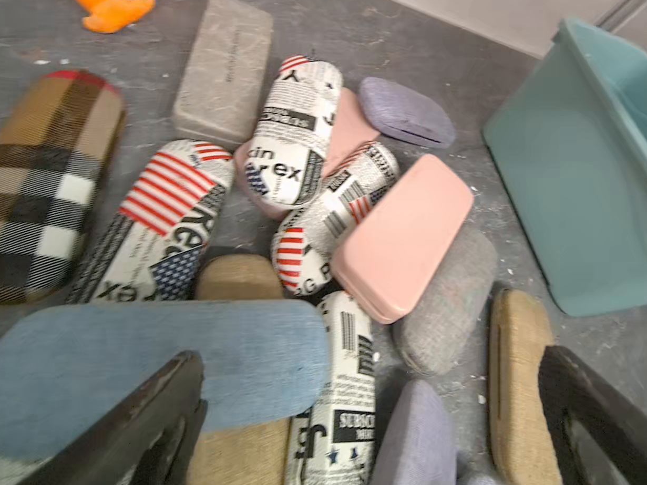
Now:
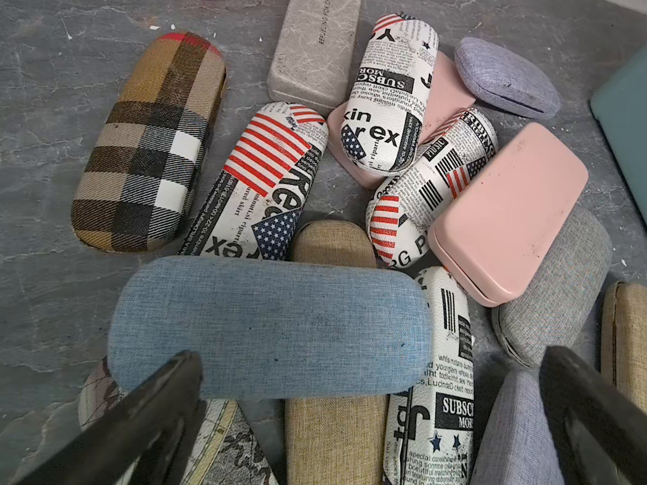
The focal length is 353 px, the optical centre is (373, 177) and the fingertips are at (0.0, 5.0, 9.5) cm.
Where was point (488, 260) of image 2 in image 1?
[383, 281]
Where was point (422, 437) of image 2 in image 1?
[320, 454]
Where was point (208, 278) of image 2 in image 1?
[97, 326]
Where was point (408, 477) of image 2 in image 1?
out of view
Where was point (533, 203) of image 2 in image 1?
[424, 227]
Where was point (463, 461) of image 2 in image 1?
[361, 470]
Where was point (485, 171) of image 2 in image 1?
[384, 200]
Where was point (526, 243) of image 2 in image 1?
[418, 263]
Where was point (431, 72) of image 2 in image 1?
[334, 111]
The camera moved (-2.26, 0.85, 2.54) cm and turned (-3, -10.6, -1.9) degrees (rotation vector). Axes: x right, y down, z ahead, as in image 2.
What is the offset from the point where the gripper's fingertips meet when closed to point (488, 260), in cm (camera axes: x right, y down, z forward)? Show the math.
In image 1: (383, 281)
Lens distortion: small
Corrected for the turn = (383, 281) rotated by (3, 10.6, 1.9) degrees = (446, 265)
Shift in x = 446 - 488 = -42 px
Pixels from centre = 446 - 373 = 73 px
Depth = (focal length * move right - pixels from centre * move ahead) / shift = (353 * (-2.26) - 73 * 2.54) / (-42) = (-797.78 - 185.42) / (-42) = -983.2 / (-42) = 23.4 cm
Right of the camera: about 7.6 cm
Down from the camera: about 5.2 cm
Offset = (right, down, depth) - fingertips = (7.6, 5.2, 23.4) - (0.0, 5.0, 9.5) = (7.6, 0.2, 13.9) cm
Would closing now pinch that exact spot? no
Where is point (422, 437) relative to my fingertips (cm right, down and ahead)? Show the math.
In image 1: (320, 454)
Lens distortion: small
Corrected for the turn = (320, 454) rotated by (3, 10.6, 1.9) degrees = (378, 421)
Shift in x = 378 - 422 = -44 px
Pixels from centre = 378 - 373 = 5 px
Depth = (focal length * move right - pixels from centre * move ahead) / shift = (353 * (-2.26) - 5 * 2.54) / (-44) = (-797.78 - 12.7) / (-44) = -810.48 / (-44) = 18.4 cm
Right of the camera: about 2.6 cm
Down from the camera: about 12.8 cm
Offset = (right, down, depth) - fingertips = (2.6, 12.8, 18.4) - (0.0, 5.0, 9.5) = (2.6, 7.8, 8.9) cm
Would closing now pinch that exact spot? no
